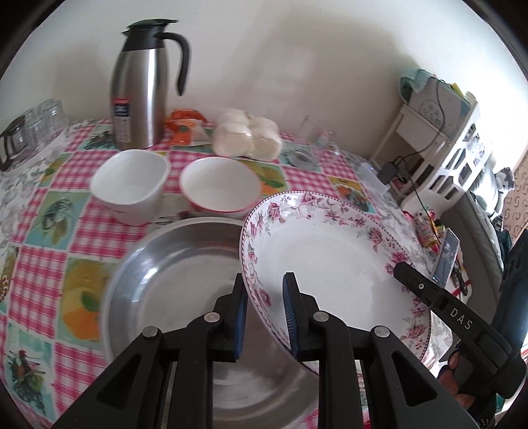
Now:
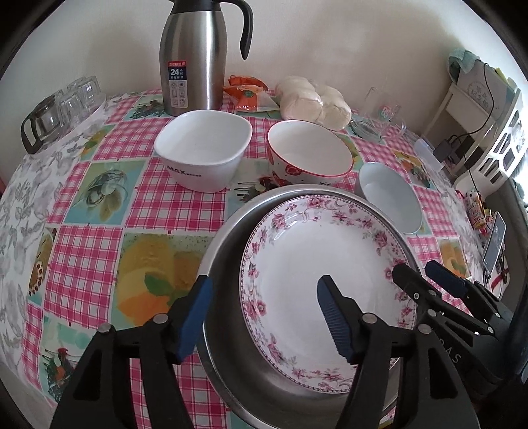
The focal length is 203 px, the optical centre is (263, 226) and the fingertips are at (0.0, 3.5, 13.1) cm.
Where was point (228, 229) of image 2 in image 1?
[127, 260]
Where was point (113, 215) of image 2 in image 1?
[61, 241]
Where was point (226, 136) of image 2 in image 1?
[146, 176]
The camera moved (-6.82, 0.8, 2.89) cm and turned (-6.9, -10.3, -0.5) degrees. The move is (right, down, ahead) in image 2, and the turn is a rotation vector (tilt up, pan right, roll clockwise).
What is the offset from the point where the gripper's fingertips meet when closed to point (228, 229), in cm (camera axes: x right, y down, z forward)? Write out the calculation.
Same point in image 1: (127, 260)
Lens distortion: too large to triangulate
Depth ≈ 15.0 cm
Right of the camera = (x - centre x) * depth / focal length = (228 - 263) * 15.0 / 203 = -2.6 cm
Down from the camera = (y - centre y) * depth / focal length = (229 - 226) * 15.0 / 203 = 0.2 cm
From the fingertips = (right, down, depth) - fingertips = (-2.6, 0.2, 15.0) - (0.0, 3.5, 13.1) = (-2.6, -3.3, 1.9) cm
Is that point where the fingertips would close? no
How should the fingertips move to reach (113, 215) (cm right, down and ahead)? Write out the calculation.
Same point in image 1: (61, 241)
Lens distortion: too large to triangulate
Depth ≈ 20.5 cm
Right of the camera ≈ -18.9 cm
Down from the camera ≈ -1.4 cm
From the fingertips = (right, down, depth) - fingertips = (-18.9, -1.4, 20.5) - (0.0, 3.5, 13.1) = (-18.9, -4.9, 7.4) cm
Is that point where the fingertips would close? no
